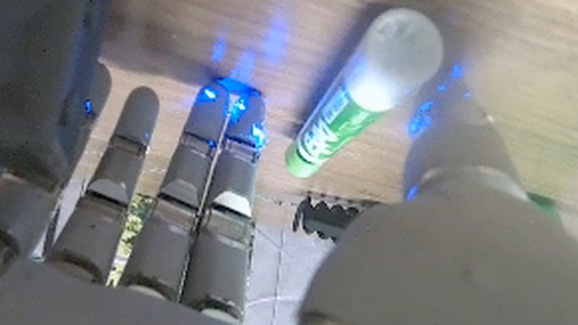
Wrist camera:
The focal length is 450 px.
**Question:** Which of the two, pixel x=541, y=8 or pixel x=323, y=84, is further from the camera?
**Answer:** pixel x=323, y=84

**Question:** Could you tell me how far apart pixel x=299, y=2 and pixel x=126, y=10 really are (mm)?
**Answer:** 53 mm

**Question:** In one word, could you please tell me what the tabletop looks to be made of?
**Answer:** Wood

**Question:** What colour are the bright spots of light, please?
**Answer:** Bright blue

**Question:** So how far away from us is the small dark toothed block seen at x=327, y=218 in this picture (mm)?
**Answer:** 354 mm

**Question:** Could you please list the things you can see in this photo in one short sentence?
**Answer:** There are grey robot fingers, a green and white marker, and a small dark object with a toothed edge on a table.

